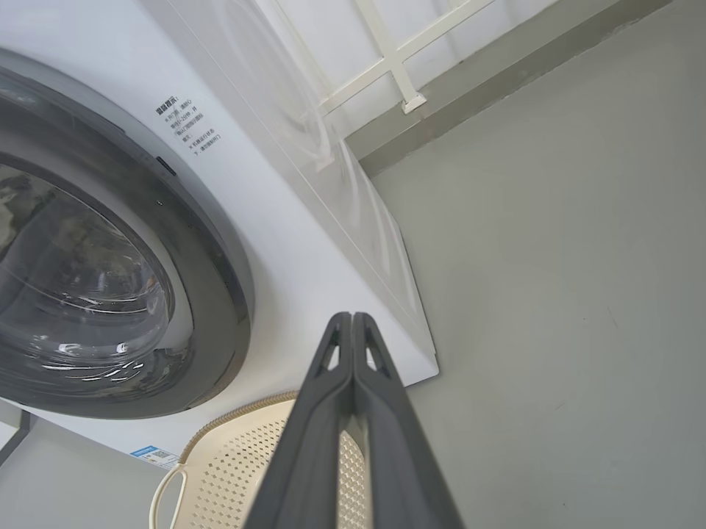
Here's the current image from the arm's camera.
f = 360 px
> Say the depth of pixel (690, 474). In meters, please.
approximately 0.31 m
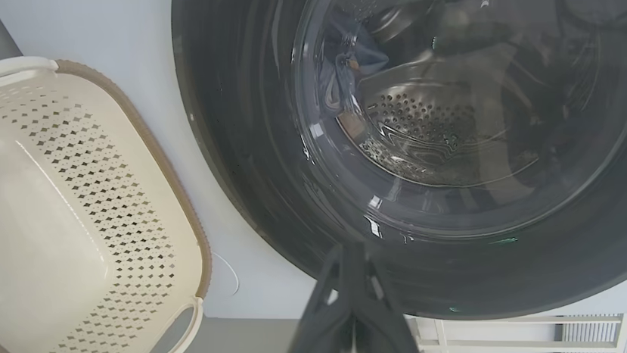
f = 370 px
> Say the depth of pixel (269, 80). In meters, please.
approximately 0.33 m
